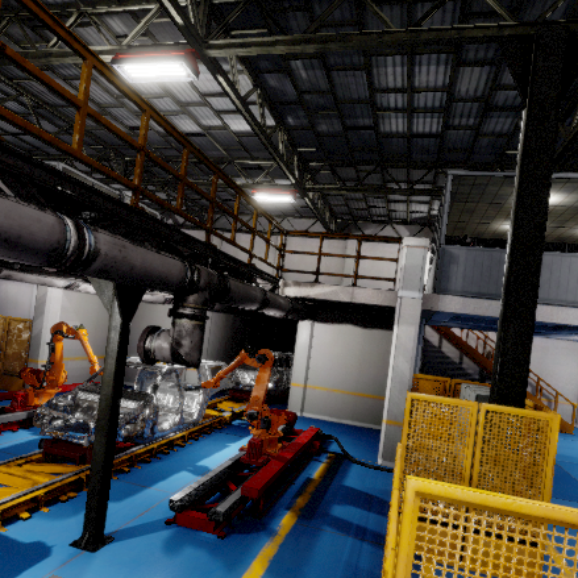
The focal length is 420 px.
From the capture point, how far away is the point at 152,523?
5706mm

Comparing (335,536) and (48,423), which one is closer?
(335,536)

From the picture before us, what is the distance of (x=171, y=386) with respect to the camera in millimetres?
11085

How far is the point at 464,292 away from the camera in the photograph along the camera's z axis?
990 cm

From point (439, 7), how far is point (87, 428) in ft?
32.2

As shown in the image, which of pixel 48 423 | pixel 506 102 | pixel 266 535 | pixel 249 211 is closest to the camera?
pixel 266 535

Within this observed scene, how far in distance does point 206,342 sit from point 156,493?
9023 mm

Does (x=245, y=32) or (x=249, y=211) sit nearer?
(x=245, y=32)

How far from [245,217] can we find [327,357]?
12.9 meters

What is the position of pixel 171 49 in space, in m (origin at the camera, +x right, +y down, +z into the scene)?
(-2.27, -4.63, 8.76)

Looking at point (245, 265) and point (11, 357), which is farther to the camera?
point (11, 357)

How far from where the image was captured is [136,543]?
203 inches

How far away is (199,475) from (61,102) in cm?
1267

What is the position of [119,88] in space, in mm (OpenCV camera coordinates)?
(-1922, -2242, 5071)

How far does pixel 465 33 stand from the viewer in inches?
284

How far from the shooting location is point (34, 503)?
5765 mm

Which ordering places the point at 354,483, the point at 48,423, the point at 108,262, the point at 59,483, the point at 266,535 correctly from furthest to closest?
the point at 354,483 → the point at 48,423 → the point at 59,483 → the point at 266,535 → the point at 108,262

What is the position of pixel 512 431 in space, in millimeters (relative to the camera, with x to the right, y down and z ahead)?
(3071, 1964, 5536)

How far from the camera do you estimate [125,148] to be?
56.8 ft

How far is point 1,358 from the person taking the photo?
42.9 ft

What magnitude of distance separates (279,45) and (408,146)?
6876 millimetres

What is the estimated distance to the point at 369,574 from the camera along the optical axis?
4.98 metres

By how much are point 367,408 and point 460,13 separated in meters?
10.6
